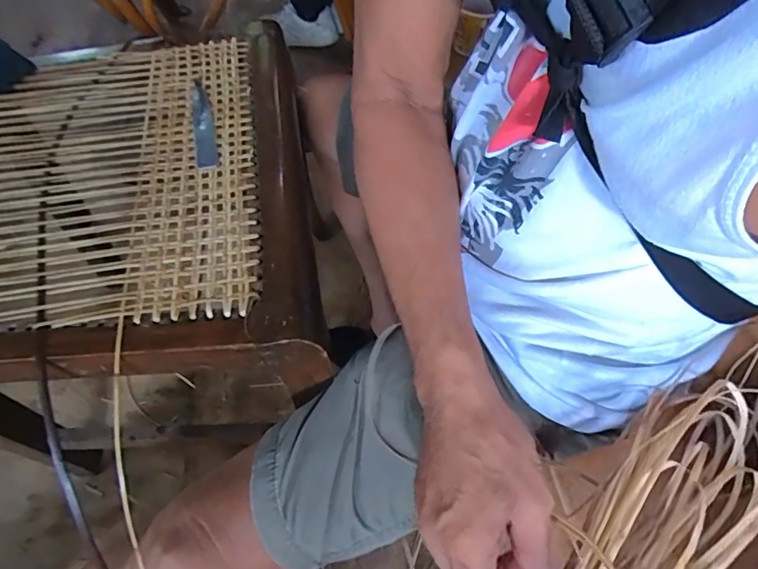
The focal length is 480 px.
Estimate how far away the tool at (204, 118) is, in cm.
52.7
